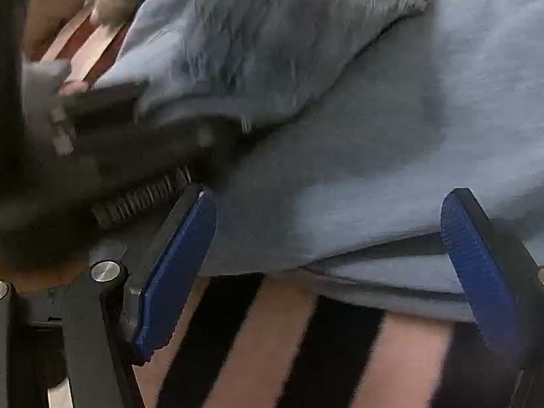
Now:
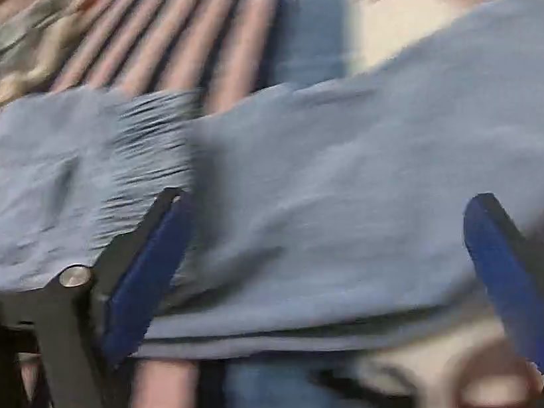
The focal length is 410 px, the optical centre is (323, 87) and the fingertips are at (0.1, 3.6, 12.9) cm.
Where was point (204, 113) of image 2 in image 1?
out of view
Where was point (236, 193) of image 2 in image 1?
[520, 101]
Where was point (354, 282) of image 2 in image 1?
out of view
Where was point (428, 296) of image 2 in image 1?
out of view
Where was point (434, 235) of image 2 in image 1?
out of view
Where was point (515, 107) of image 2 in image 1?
out of view
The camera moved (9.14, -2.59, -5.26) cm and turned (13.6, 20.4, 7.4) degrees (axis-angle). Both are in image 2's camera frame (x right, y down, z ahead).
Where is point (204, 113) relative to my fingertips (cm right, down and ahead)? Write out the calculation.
In image 1: out of view, so can't triangulate
Depth ≈ 34.6 cm
Right of the camera ≈ -10.3 cm
Down from the camera ≈ 2.2 cm
Offset = (right, down, depth) - fingertips = (-10.3, 2.2, 34.6) - (0.1, 3.6, 12.9) = (-10.4, -1.4, 21.7) cm
Would closing now pinch that exact spot? no
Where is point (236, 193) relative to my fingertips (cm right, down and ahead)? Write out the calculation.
In image 1: (520, 101)
Lens distortion: too large to triangulate
Depth ≈ 23.9 cm
Right of the camera ≈ -5.3 cm
Down from the camera ≈ 6.4 cm
Offset = (right, down, depth) - fingertips = (-5.3, 6.4, 23.9) - (0.1, 3.6, 12.9) = (-5.4, 2.8, 11.0) cm
Would closing now pinch that exact spot? no
